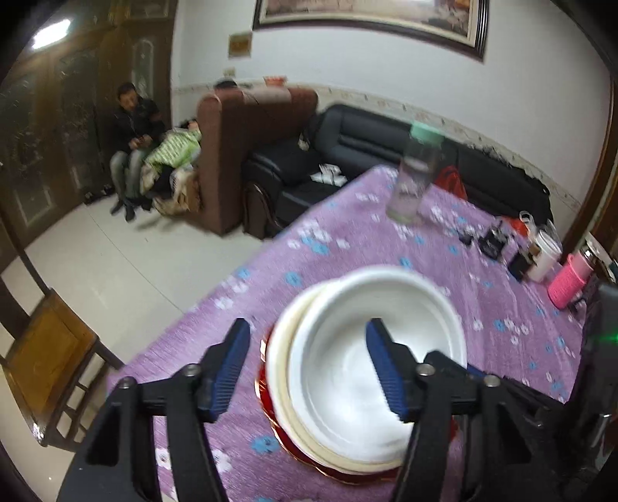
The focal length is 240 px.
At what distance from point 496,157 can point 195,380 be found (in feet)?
6.128

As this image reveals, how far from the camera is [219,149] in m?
1.083

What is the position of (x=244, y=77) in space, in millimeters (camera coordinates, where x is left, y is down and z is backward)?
(623, -1773, -1731)

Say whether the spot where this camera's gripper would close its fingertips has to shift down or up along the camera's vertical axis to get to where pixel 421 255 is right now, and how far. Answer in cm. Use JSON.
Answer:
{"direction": "up", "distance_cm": 4.3}

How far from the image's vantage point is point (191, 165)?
1367mm

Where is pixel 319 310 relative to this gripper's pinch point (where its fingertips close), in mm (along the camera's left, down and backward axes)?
(-6, -6, -5)

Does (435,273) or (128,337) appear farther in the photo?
(128,337)

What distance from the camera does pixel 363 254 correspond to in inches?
14.69

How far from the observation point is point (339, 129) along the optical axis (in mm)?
1447

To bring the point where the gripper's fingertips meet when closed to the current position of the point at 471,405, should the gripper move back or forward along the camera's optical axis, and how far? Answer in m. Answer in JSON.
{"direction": "back", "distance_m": 0.075}

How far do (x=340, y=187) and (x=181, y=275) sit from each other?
42.91 inches

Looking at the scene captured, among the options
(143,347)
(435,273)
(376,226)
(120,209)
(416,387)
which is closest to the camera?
(416,387)

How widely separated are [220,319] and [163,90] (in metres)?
3.261

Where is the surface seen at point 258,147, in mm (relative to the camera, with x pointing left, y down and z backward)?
(305, -684, -1309)

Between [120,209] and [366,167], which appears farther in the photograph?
[120,209]

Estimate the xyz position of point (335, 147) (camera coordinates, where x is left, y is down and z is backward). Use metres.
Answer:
(-0.182, -0.765, -1.482)

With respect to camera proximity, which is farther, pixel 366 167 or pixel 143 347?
pixel 366 167

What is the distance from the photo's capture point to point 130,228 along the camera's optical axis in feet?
4.887

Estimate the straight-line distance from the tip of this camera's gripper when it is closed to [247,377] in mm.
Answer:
126

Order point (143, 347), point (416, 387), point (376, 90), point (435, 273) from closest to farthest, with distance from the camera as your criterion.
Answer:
point (416, 387), point (435, 273), point (143, 347), point (376, 90)

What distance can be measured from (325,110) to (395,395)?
70.01 inches

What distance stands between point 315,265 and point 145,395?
0.956 feet

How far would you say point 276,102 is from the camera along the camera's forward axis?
1.210 metres

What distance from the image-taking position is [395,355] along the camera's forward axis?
3.30 inches

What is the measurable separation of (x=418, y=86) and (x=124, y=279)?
7.719 ft

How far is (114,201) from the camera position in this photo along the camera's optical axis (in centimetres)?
175.9

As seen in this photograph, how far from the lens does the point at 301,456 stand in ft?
0.415
